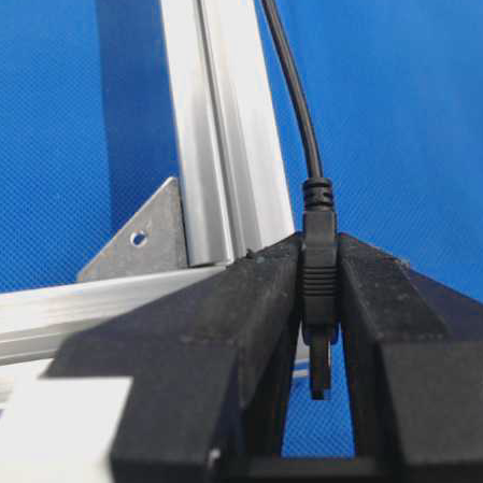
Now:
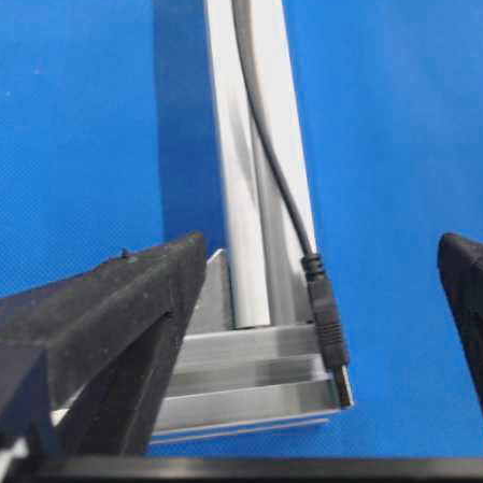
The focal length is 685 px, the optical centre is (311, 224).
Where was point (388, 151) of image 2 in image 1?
[365, 74]
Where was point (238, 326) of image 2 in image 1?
[193, 264]
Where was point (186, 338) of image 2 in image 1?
[131, 279]
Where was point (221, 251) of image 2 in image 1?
[170, 180]
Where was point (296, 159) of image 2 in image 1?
[257, 76]
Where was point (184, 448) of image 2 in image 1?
hidden
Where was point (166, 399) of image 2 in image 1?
hidden
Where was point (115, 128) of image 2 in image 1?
[50, 55]
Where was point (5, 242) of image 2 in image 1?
out of view
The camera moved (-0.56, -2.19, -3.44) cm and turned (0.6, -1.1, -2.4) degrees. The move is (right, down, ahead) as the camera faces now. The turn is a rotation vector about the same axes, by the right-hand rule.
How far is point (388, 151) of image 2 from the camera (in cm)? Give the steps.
Match in image 1: (365, 74)
Lens distortion: small
Without the rotation = (365, 74) rotated by (-0.6, 1.1, 2.4) degrees = (384, 84)
Shift in y = 84 - 151 = -67 px
Pixels from centre = 84 - 224 = -140 px
Depth = (focal length * move down - pixels from centre * move ahead) / shift = (685 * (-2.19) - (-140) * (-3.44)) / (-67) = (-1500.15 - 481.6) / (-67) = -1981.75 / (-67) = 29.6 cm
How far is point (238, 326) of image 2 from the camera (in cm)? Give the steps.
Match in image 1: (193, 264)
Lens distortion: small
Without the rotation = (193, 264) rotated by (-0.6, 1.1, 2.4) degrees = (205, 266)
Shift in y = 266 - 326 = -60 px
Pixels from centre = 266 - 224 = 42 px
Depth = (focal length * move down - pixels from centre * move ahead) / shift = (685 * (-2.19) - 42 * (-3.44)) / (-60) = (-1500.15 - (-144.48)) / (-60) = -1355.67 / (-60) = 22.6 cm
